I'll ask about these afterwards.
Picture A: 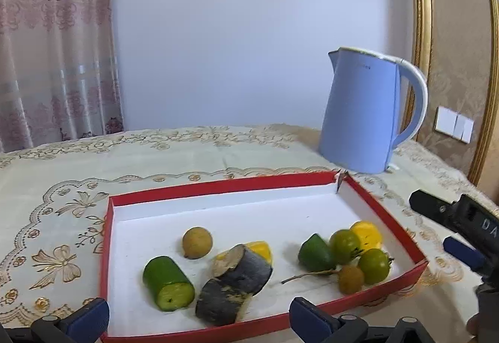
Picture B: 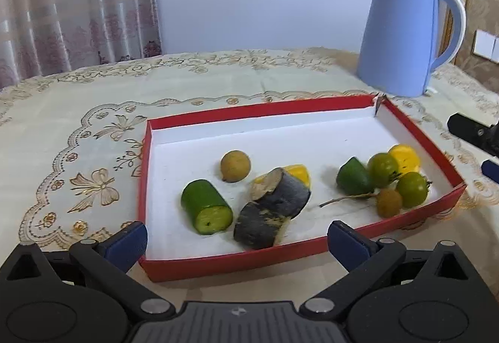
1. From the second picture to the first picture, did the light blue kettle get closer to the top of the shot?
no
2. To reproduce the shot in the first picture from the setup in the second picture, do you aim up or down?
up
